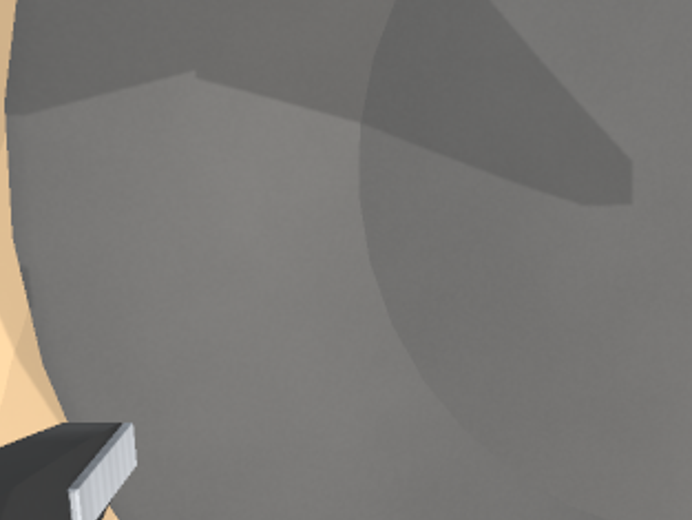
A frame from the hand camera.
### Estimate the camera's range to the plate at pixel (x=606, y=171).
15.7cm.

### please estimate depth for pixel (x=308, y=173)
16.1cm.

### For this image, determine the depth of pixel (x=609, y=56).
15.2cm.

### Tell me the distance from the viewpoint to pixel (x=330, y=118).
15.9cm.

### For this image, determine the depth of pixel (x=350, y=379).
16.8cm.

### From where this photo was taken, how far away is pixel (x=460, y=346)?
16.7cm.

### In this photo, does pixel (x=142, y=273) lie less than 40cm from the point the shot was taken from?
Yep.

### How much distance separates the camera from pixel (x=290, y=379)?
16.6cm.

